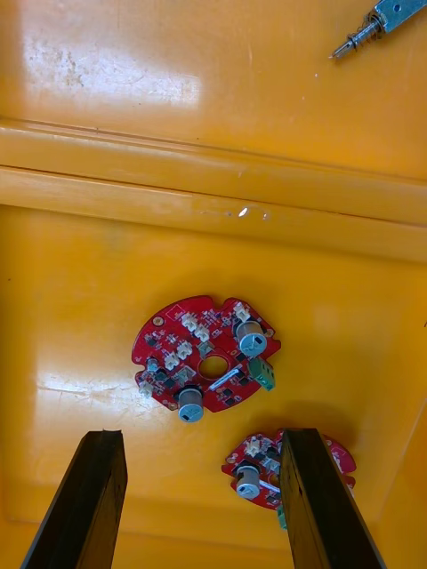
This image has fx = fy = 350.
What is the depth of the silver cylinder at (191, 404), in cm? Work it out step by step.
Real size ≈ 2.1 cm
Endpoints: (191, 388), (191, 421)
Size in pixels = 421 − 388 = 33 px
Depth = focal length × real size / size in pixels = 350 × 2.1 / 33 = 22.3 cm
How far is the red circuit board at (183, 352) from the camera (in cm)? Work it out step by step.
Real size ≈ 8.9 cm
Endpoints: (133, 350), (269, 356)
Size in pixels = √((269 − 133)² + (356 − 350)²) = 136 px
Depth = focal length × real size / size in pixels = 350 × 8.9 / 136 = 22.9 cm
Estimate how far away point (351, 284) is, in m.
0.216
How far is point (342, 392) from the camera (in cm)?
24.0
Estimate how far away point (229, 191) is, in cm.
14.0
